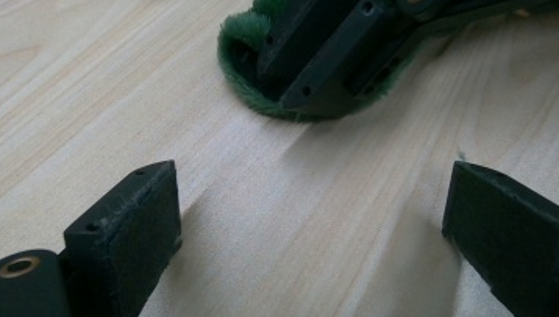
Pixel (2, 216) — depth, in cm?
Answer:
Roughly 10.6 centimetres.
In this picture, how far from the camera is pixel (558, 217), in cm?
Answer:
Roughly 5.5 centimetres.
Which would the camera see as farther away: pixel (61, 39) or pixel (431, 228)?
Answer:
Pixel (61, 39).
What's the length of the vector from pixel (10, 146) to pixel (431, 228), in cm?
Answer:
Roughly 14.4 centimetres.
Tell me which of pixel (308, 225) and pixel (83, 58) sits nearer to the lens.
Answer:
Pixel (308, 225).
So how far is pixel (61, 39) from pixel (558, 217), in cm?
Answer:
Roughly 17.4 centimetres.
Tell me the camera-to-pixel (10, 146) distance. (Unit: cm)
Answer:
Roughly 11.8 centimetres.
